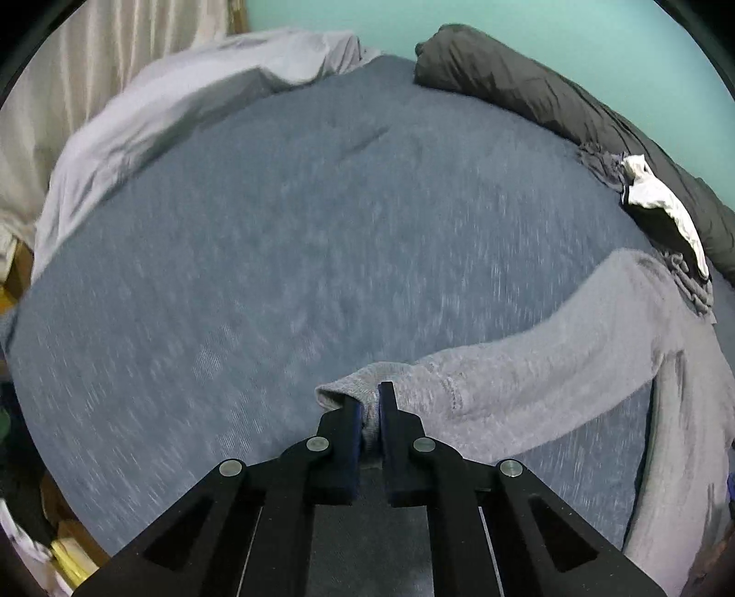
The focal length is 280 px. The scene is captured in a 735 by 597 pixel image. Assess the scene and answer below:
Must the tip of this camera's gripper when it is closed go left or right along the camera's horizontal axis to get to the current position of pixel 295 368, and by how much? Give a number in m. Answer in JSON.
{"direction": "left", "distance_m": 0.053}

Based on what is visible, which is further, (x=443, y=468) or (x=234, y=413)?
(x=234, y=413)

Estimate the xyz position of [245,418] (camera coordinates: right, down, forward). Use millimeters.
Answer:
(-86, 73, 177)

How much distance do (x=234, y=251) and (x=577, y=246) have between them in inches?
16.91

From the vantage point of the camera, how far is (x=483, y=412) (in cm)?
18.3

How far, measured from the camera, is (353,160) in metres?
0.35

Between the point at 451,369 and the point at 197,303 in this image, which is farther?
the point at 197,303

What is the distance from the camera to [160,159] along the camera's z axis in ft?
1.12

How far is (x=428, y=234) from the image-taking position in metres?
0.28

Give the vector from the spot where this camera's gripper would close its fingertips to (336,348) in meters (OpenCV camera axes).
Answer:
(-0.023, -0.009, 0.081)

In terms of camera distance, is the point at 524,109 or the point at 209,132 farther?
the point at 524,109

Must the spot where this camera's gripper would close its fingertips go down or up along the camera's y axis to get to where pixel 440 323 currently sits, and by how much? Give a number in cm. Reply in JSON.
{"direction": "up", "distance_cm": 2.6}

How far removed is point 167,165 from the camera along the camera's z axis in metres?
0.33

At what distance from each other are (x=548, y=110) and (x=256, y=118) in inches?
30.22

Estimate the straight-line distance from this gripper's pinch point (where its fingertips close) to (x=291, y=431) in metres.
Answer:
0.08

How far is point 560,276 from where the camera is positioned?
274mm

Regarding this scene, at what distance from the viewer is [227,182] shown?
305 mm

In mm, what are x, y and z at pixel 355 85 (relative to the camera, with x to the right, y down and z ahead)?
(-33, -604, 572)

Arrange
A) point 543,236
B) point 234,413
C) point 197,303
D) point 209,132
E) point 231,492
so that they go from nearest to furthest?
point 231,492
point 234,413
point 197,303
point 543,236
point 209,132

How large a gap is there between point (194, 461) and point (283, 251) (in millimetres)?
195

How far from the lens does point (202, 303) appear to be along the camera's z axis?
0.22 metres

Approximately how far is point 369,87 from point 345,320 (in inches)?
27.56

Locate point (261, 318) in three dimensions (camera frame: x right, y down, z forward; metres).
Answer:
(-0.086, 0.003, 0.217)

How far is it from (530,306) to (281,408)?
23.9 centimetres

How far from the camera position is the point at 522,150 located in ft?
1.50

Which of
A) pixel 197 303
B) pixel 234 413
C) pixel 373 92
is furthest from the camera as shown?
pixel 373 92

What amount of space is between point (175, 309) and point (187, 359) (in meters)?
0.05
